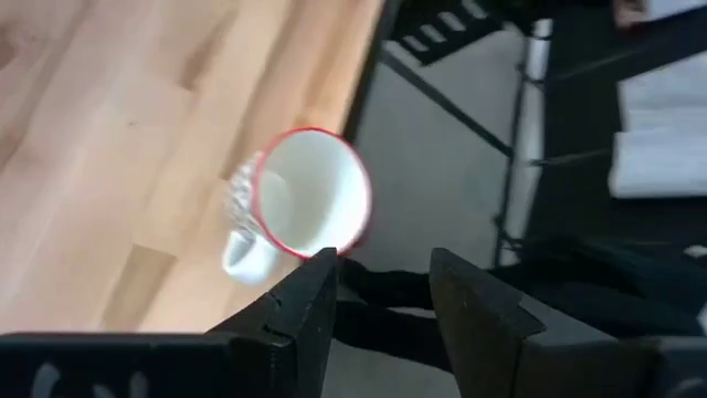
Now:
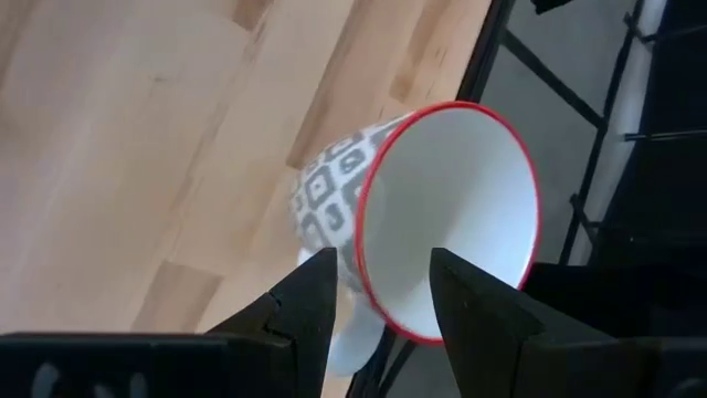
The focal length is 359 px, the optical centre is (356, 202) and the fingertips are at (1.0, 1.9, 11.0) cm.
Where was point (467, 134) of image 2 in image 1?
[318, 149]
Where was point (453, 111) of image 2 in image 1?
[304, 133]
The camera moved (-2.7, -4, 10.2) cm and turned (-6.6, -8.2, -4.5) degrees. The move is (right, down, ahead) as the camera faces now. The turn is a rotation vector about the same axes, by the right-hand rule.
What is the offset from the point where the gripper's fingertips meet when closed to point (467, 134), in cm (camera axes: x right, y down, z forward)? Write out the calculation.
Match in image 1: (318, 149)
Lens distortion: small
Corrected for the turn = (318, 149) rotated by (6.6, 8.2, 4.5) degrees = (375, 105)
Parallax in x = 375 - 467 = -92 px
Pixels from centre = 375 - 356 = 19 px
Depth = (focal length * move right - pixels from centre * move ahead) / parallax = (359 * (-2.7) - 19 * 10.2) / (-92) = (-969.3 - 193.8) / (-92) = -1163.1 / (-92) = 12.6 cm
Right of the camera = (x - centre x) * depth / focal length = (467 - 356) * 12.6 / 359 = 3.9 cm
Down from the camera = (y - centre y) * depth / focal length = (134 - 202) * 12.6 / 359 = -2.4 cm
Offset = (right, down, depth) - fingertips = (3.9, -2.4, 12.6) - (1.0, 1.9, 11.0) = (2.9, -4.3, 1.6) cm
Would closing now pinch that exact spot? no
